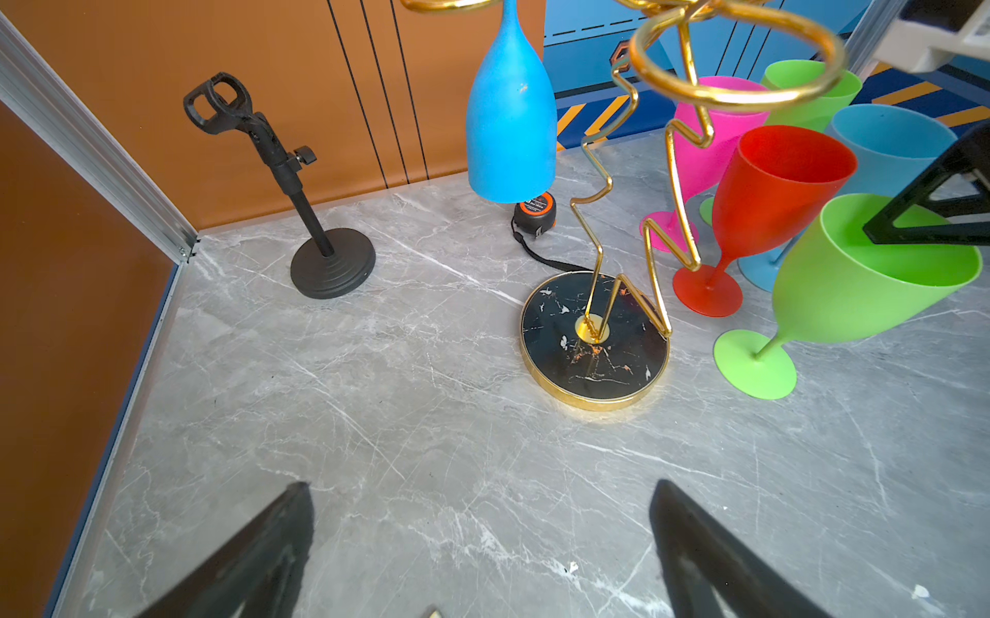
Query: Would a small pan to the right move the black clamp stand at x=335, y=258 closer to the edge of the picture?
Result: Yes
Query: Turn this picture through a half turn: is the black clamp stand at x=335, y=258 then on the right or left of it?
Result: Right
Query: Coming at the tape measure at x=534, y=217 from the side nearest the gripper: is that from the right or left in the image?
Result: Left
